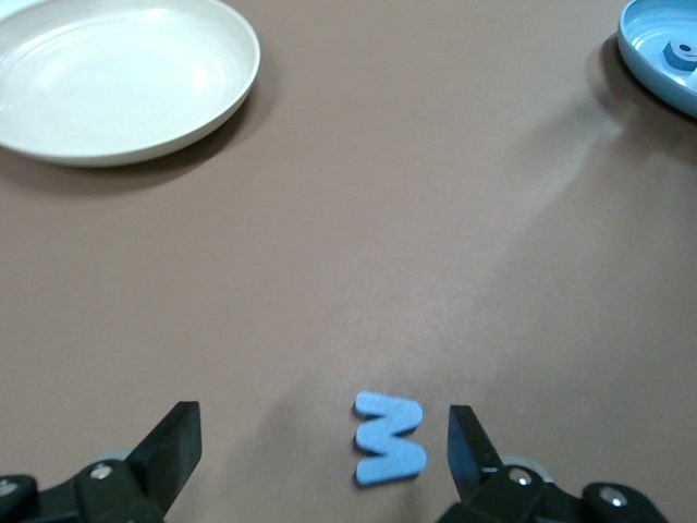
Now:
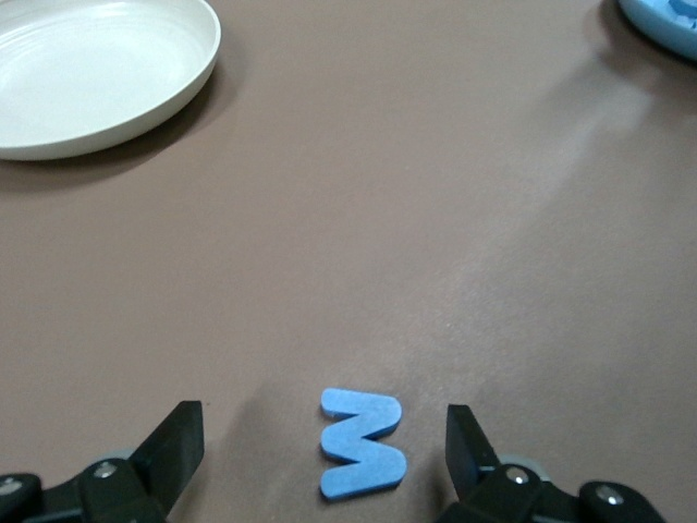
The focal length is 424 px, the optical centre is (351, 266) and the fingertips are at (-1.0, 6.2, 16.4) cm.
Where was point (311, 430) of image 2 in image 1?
[345, 427]
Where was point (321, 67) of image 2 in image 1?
[349, 89]
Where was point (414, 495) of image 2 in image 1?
[430, 484]
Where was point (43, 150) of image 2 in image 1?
[96, 159]
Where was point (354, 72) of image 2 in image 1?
[378, 97]
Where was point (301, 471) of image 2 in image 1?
[337, 462]
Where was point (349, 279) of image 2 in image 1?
[374, 295]
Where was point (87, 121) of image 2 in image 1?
[134, 130]
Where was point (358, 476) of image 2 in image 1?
[387, 467]
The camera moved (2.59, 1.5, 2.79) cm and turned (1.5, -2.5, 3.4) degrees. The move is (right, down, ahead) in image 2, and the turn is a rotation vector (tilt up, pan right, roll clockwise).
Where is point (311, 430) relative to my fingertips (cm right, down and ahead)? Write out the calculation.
Same point in image 1: (345, 427)
Lens distortion: small
Without the rotation = (345, 427) rotated by (-1.5, 2.5, -3.4) degrees = (374, 439)
Shift in x = 374 − 311 = 63 px
Pixels from centre = 374 − 351 = 23 px
Depth = (focal length × move right − pixels from centre × move ahead) ÷ shift = (424 × 2.59 − 23 × 2.79) ÷ 63 = (1098.16 − 64.17) ÷ 63 = 1033.99 ÷ 63 = 16.4 cm
Right of the camera = (x − centre x) × depth ÷ focal length = (311 − 351) × 16.4 ÷ 424 = -1.5 cm
Down from the camera = (y − centre y) × depth ÷ focal length = (430 − 266) × 16.4 ÷ 424 = 6.3 cm
Offset = (right, down, depth) − fingertips = (-1.5, 6.3, 16.4) − (-1.0, 6.2, 16.4) = (-0.5, 0.1, 0.0) cm
Between the fingers? yes
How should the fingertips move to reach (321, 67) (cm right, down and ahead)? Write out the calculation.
Same point in image 1: (349, 89)
Lens distortion: small
Without the rotation = (349, 89) rotated by (-1.5, 2.5, -3.4) degrees = (357, 102)
Shift in x = 357 − 321 = 36 px
Pixels from centre = 357 − 351 = 6 px
Depth = (focal length × move right − pixels from centre × move ahead) ÷ shift = (424 × 2.59 − 6 × 2.79) ÷ 36 = (1098.16 − 16.74) ÷ 36 = 1081.42 ÷ 36 = 30.0 cm
Right of the camera = (x − centre x) × depth ÷ focal length = (321 − 351) × 30.0 ÷ 424 = -2.1 cm
Down from the camera = (y − centre y) × depth ÷ focal length = (67 − 266) × 30.0 ÷ 424 = -14.1 cm
Offset = (right, down, depth) − fingertips = (-2.1, -14.1, 30.0) − (-1.0, 6.2, 16.4) = (-1.1, -20.3, 13.6) cm
Between the fingers? no
